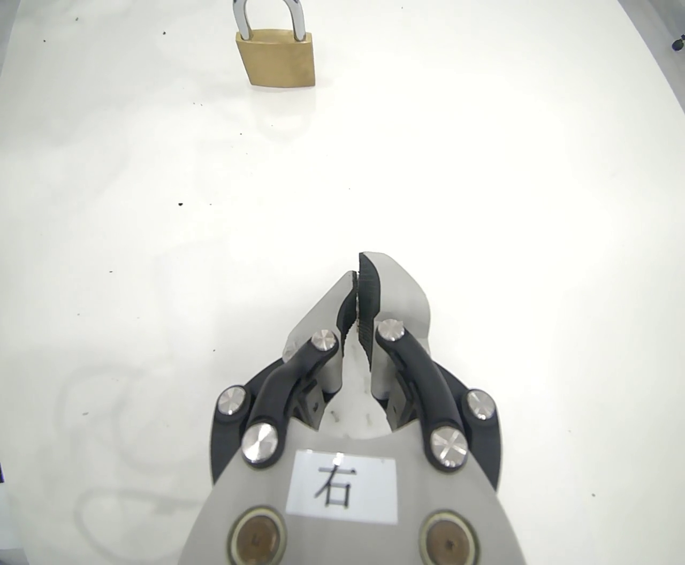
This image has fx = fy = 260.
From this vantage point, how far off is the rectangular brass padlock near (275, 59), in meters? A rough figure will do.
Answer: 0.16 m
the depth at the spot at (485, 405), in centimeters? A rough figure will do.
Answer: 7 cm
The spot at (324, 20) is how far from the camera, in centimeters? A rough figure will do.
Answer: 19 cm
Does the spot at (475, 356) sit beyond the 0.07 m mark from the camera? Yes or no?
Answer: Yes
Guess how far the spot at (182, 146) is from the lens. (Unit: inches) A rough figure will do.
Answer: 6 in
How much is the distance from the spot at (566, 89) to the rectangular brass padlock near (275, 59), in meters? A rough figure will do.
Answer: 0.23 m
